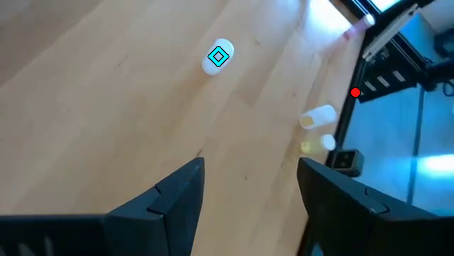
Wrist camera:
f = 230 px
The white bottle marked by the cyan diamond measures 0.034m across.
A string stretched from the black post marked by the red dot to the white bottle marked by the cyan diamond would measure 0.378m.
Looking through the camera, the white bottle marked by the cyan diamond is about 0.335m away.
